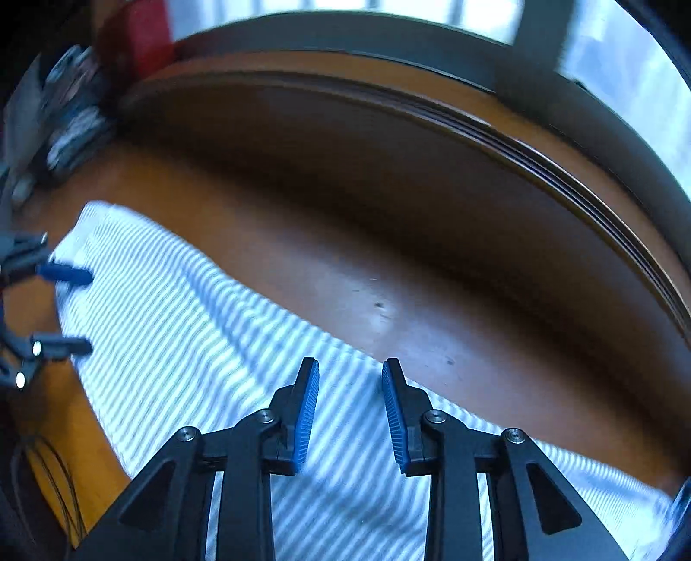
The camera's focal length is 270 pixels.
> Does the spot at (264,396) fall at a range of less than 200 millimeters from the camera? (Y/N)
Y
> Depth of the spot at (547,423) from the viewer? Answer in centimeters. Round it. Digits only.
11
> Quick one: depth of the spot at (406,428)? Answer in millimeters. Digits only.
72
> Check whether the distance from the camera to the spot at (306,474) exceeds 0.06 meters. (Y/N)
Y
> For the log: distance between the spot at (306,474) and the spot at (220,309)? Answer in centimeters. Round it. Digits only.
10
